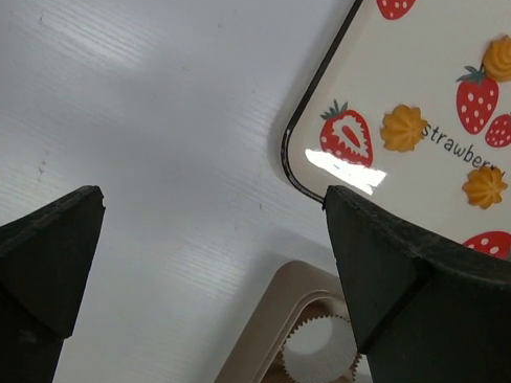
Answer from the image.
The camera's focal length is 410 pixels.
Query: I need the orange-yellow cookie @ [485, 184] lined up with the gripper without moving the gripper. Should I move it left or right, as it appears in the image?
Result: Left.
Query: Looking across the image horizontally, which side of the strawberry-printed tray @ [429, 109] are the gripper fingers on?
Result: Left.
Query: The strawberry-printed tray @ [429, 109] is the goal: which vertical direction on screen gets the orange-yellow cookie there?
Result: Up.
